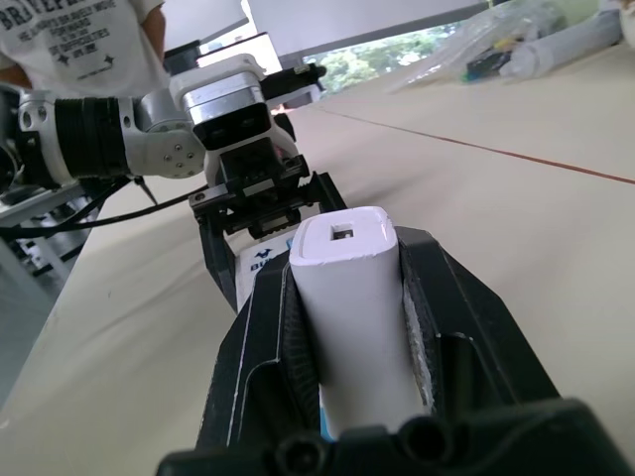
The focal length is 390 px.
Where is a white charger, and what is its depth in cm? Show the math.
Pixel: (357, 298)
Opposite edges: (314, 331), (404, 313)
Span in pixels = sqrt((404 - 314)**2 + (331 - 313)**2) = 92 px
Actual span ~ 1.8 cm
Distance from the camera = focal length * actual span / span in pixels = 390 * 1.8 / 92 = 7.6 cm
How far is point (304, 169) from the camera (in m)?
0.23
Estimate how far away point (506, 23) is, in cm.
53.5
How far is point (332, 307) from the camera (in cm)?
7.6
